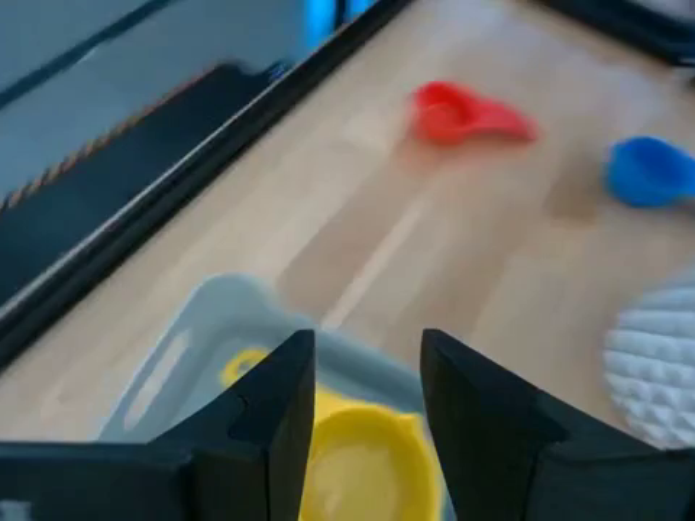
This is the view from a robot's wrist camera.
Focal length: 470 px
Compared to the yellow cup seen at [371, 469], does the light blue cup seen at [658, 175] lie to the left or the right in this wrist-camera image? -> Right
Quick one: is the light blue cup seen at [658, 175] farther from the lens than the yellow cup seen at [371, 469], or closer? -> Farther
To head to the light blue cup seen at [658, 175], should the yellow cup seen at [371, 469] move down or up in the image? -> Up
